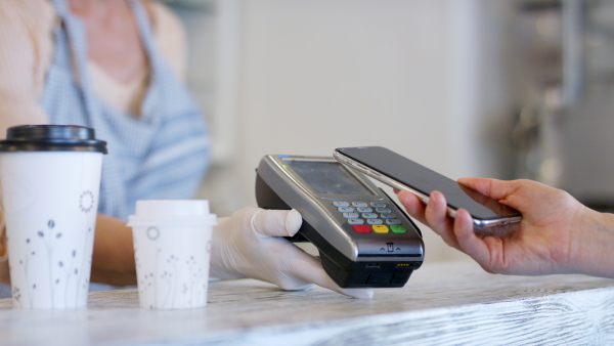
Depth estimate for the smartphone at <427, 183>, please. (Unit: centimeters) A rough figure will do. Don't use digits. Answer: Seventy-three centimetres.
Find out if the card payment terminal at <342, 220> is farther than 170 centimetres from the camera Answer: No.
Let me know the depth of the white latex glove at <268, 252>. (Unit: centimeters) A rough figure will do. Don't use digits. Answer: Seventy-six centimetres.
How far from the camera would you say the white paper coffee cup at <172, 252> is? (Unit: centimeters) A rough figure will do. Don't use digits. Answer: Sixty-four centimetres.
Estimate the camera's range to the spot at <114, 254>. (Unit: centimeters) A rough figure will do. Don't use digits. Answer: Ninety-seven centimetres.
